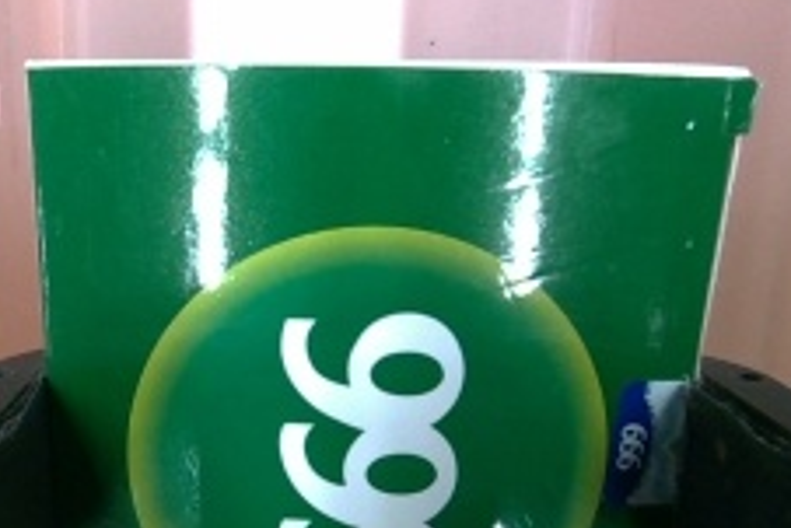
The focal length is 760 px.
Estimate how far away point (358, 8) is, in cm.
20.8
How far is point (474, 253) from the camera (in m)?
0.08
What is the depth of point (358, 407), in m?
0.08
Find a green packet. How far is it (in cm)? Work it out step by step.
Pixel: (379, 257)
Opposite edges: (55, 410), (636, 414)
Size in the image = sqrt((636 - 55)^2 + (414 - 410)^2) = 581 px
Actual size ≈ 6.6 cm
Depth = focal length * actual size / size in the image = 760 * 6.6 / 581 = 8.6 cm
